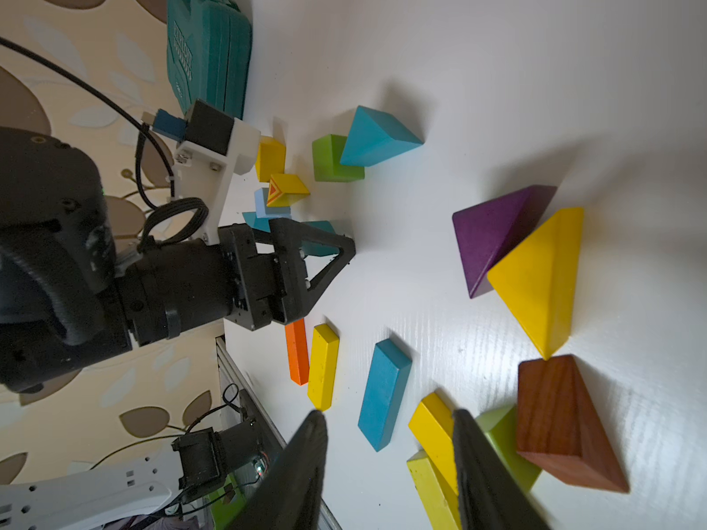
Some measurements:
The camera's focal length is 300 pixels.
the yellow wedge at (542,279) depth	11.2 centimetres
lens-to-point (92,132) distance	56.0 centimetres
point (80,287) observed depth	15.3 centimetres
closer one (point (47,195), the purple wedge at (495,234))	The purple wedge at (495,234)
